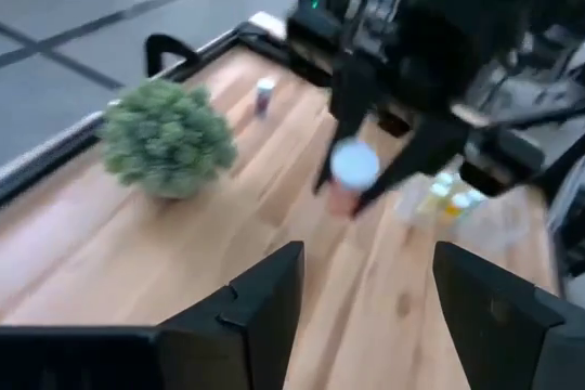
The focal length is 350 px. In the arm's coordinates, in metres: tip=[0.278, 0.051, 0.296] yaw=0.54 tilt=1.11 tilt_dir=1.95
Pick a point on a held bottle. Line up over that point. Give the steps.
Held bottle: at (352, 168)
Spot straight below the gripper: below the picture
Gap right in the picture ≈ 0.006 m
Gap up in the picture ≈ 0.080 m
Picture right, in the arm's axes = (cos(yaw), sin(yaw)) = (cos(0.54), sin(0.54)) = (0.858, 0.514)
Picture up, in the arm's axes = (-sin(yaw), cos(yaw)) = (-0.514, 0.858)
Move = gap right × picture right + gap up × picture up = 0.006 × (0.858, 0.514) + 0.080 × (-0.514, 0.858) = (-0.036, 0.072) m
Target = tip + move = (0.278, 0.051) + (-0.036, 0.072) = (0.242, 0.123) m
Distance to move = √((-0.036)² + 0.072²) = 0.080 m
Lined up to begin with (within 0.02 m)? 0.080 ≥ 0.02, so no
